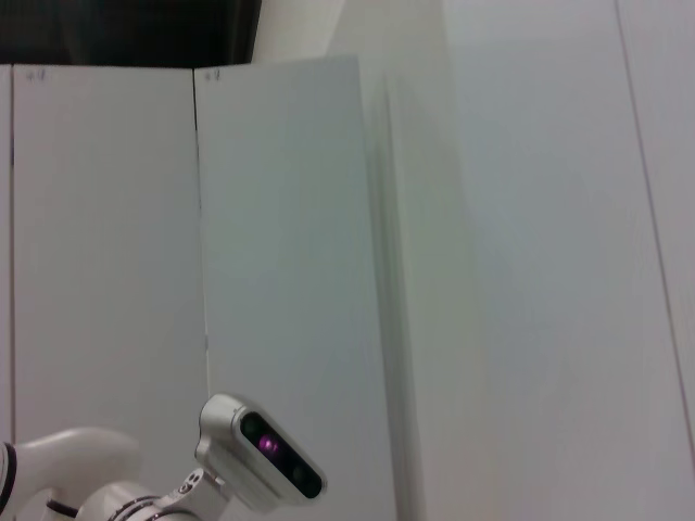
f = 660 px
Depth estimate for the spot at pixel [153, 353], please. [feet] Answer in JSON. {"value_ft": 4.4}
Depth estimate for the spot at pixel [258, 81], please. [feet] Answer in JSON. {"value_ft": 4.8}
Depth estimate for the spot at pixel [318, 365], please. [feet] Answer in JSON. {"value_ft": 4.4}
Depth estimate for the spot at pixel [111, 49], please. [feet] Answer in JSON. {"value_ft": 15.0}
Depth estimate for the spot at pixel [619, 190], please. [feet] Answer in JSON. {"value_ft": 2.1}
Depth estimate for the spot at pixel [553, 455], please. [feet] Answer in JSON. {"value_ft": 2.5}
